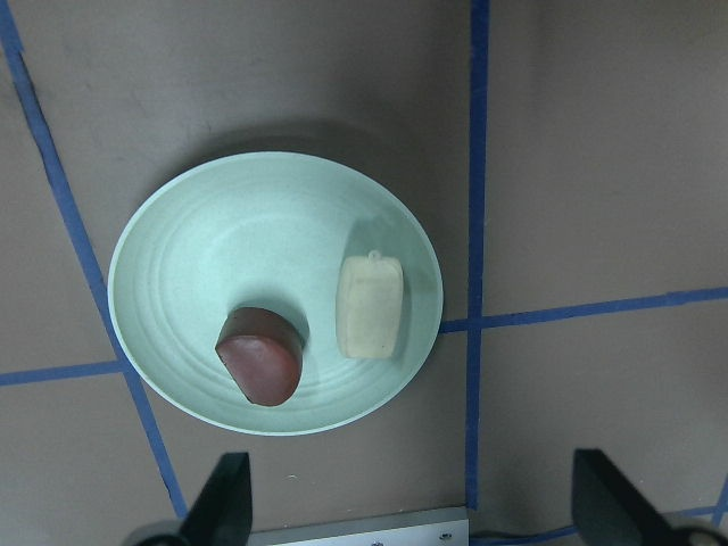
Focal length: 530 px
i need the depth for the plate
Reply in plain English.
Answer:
The plate lies at roughly 0.317 m from the camera.
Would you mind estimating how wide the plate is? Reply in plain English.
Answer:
The physical width of the plate comes out to 0.195 m.
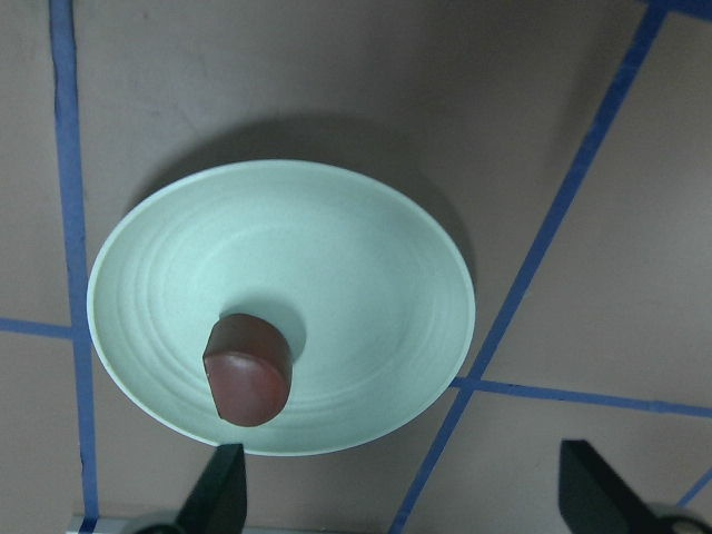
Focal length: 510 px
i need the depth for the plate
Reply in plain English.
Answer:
The plate lies at roughly 0.266 m from the camera.
